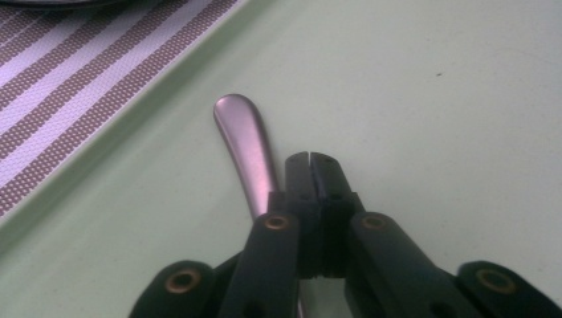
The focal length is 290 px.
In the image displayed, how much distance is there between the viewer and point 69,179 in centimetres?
11.5

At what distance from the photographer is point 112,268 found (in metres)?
0.11

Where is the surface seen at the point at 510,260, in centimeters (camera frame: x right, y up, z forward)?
(8.7, -3.8, 10.8)

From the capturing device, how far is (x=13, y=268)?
0.357 feet

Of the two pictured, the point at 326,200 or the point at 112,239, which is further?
the point at 112,239

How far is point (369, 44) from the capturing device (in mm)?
141

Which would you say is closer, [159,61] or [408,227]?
[408,227]

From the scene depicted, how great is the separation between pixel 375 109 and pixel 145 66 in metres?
0.11

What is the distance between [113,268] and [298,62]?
0.386 feet

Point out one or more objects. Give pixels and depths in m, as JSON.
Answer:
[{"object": "metal utensil handle", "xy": [247, 147], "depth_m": 0.121}]

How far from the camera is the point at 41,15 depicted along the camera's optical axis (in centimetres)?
15.6

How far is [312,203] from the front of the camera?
0.08 metres

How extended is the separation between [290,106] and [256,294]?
0.09 metres

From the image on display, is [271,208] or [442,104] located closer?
[271,208]

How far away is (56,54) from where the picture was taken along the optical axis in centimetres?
14.7

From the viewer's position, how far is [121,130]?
0.398 ft

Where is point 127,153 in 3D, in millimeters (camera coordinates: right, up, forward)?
(-66, 3, 123)

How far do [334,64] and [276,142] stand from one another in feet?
0.16
